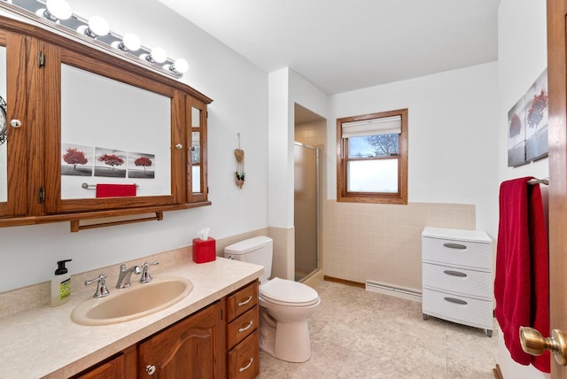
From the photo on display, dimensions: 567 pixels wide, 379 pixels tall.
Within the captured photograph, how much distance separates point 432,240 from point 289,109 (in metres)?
1.83

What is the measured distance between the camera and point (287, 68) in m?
2.48

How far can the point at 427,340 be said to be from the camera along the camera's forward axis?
204 centimetres

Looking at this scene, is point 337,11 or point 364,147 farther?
point 364,147

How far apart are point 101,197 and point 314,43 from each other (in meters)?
1.91

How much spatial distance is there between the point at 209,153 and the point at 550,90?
5.96ft

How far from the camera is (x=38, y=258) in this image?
1131mm

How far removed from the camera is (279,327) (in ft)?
6.11

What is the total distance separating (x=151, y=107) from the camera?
149 centimetres

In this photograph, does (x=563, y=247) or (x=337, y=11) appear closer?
(x=563, y=247)

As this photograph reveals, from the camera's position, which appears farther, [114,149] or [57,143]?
[114,149]

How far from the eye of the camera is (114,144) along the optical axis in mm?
1338

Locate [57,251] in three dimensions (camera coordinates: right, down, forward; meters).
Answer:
(-1.07, 0.30, 1.19)

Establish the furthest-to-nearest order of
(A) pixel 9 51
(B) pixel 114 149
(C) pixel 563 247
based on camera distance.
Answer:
(B) pixel 114 149, (A) pixel 9 51, (C) pixel 563 247

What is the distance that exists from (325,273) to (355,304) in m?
0.71

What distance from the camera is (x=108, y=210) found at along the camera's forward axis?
49.4 inches

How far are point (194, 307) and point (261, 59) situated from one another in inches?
83.5

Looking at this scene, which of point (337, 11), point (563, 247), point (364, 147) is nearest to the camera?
point (563, 247)

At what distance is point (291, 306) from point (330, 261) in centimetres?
168

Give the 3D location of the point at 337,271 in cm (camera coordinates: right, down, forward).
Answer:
(71, 106, 325)

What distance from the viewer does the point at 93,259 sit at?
1307 mm

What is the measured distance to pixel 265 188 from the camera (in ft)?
8.43

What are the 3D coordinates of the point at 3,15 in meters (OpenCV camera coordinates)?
(-1.09, -0.68, 0.98)
